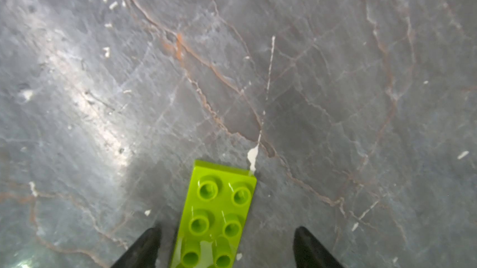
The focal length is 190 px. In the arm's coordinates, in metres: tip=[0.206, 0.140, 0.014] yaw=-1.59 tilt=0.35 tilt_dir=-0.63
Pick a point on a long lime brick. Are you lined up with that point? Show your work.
Long lime brick: at (214, 226)
Where the gripper would land: (228, 233)
Error right in the picture ≈ -0.007 m
Error up in the picture ≈ 0.006 m
Picture right, in the arm's axes = (cos(yaw), sin(yaw)) = (cos(-1.59), sin(-1.59)) = (-0.019, -1.000)
Picture up, in the arm's axes = (-sin(yaw), cos(yaw)) = (1.000, -0.019)
Move = error right × picture right + error up × picture up = -0.007 × (-0.019, -1.000) + 0.006 × (1.000, -0.019) = (0.006, 0.007) m
Target = tip + move = (0.206, 0.140) + (0.006, 0.007) = (0.212, 0.147) m
Distance to move = √(0.006² + 0.007²) = 0.009 m
Lined up (within 0.02 m)? 0.009 < 0.02, so yes
